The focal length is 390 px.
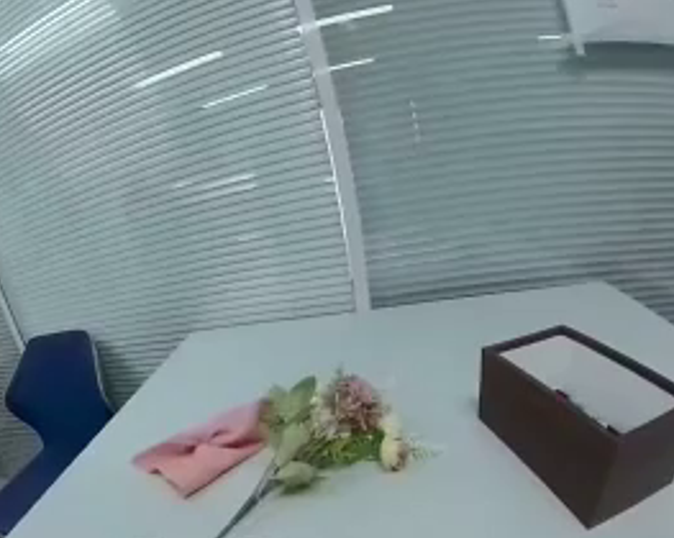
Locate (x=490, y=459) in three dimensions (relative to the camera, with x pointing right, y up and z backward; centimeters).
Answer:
(17.9, -19.6, -40.5)

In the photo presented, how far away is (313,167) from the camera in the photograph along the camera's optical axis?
860mm

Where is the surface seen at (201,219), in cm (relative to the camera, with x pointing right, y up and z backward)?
(-30.9, 12.6, -88.9)

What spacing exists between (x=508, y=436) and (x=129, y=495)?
17.90 inches

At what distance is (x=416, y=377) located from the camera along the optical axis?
595 millimetres

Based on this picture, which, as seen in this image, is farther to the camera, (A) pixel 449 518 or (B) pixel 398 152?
(B) pixel 398 152

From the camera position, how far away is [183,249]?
35.66 inches

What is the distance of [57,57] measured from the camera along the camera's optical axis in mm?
789

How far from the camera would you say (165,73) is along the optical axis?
0.811 metres

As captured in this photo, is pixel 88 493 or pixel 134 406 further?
pixel 134 406

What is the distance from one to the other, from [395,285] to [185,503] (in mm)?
671

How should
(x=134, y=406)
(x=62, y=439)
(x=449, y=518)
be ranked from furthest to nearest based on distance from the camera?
(x=62, y=439) → (x=134, y=406) → (x=449, y=518)

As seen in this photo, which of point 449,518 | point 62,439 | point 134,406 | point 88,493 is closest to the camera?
point 449,518

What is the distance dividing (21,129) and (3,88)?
139mm

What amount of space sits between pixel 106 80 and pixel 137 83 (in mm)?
85

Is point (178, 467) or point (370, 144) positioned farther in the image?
point (370, 144)

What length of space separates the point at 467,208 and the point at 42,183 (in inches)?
41.50

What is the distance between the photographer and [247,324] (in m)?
0.945

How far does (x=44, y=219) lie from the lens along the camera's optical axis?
34.96 inches

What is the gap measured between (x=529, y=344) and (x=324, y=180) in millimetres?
543

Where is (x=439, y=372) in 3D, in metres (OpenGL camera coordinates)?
(0.161, -0.152, -0.604)

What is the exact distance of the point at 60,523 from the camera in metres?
0.313

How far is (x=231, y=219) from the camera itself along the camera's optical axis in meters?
0.887
